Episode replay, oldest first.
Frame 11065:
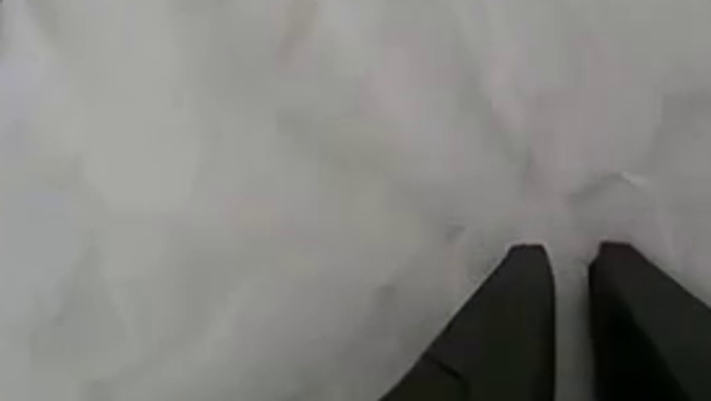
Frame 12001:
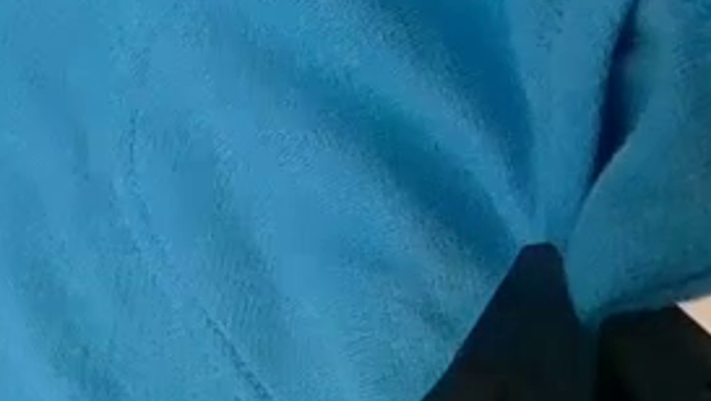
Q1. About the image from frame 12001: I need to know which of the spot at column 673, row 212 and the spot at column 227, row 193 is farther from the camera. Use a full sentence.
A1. When the spot at column 673, row 212 and the spot at column 227, row 193 are compared by camera distance, the farther is the spot at column 227, row 193.

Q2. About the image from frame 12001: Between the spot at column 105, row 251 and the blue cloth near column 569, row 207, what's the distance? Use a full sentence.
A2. The estimated distance from the blue cloth near column 569, row 207 to the spot at column 105, row 251 is 9.4 centimetres.

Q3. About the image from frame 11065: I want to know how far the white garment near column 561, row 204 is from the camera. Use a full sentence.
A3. The camera sees the white garment near column 561, row 204 at a depth of 12.6 centimetres.

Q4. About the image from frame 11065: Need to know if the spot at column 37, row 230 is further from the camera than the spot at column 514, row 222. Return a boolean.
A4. True

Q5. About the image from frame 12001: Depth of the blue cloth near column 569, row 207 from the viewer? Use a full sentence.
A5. Seen from the camera, the blue cloth near column 569, row 207 lies at a depth of 11.9 centimetres.

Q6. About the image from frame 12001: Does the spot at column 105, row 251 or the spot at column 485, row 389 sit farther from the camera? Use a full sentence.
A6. Of the two, the spot at column 105, row 251 and the spot at column 485, row 389, the farther is the spot at column 105, row 251.

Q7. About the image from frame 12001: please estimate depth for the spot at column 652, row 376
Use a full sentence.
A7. From where the picture was taken, the spot at column 652, row 376 is about 6.9 centimetres away.

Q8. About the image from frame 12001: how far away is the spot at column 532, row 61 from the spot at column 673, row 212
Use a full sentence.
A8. In the real scene, the spot at column 673, row 212 and the spot at column 532, row 61 are separated by 3.1 centimetres, point to point.

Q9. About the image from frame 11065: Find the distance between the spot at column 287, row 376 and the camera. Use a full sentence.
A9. The spot at column 287, row 376 lies at roughly 13.0 centimetres from the camera.

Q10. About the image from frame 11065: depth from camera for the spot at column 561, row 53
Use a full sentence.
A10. The spot at column 561, row 53 is at a depth of 13.1 centimetres.

